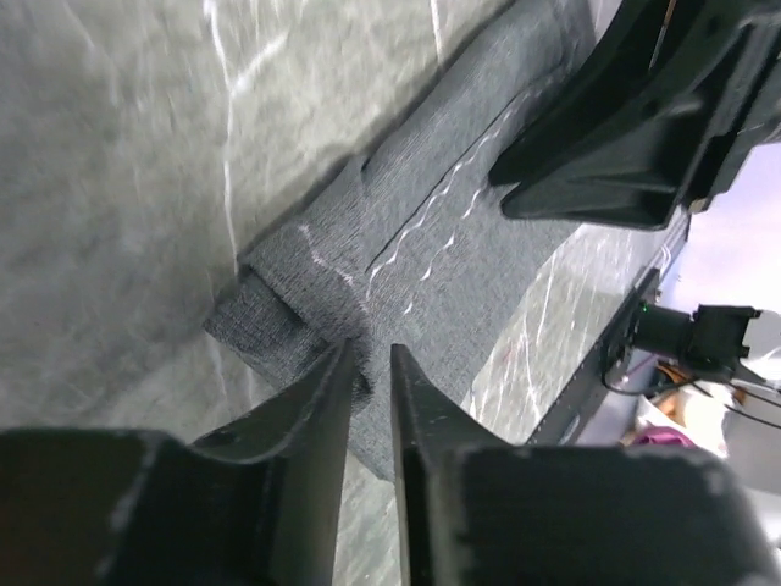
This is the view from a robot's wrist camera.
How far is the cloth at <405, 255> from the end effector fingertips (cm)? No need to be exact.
8
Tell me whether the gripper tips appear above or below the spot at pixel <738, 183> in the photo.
below
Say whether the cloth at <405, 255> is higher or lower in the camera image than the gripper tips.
higher
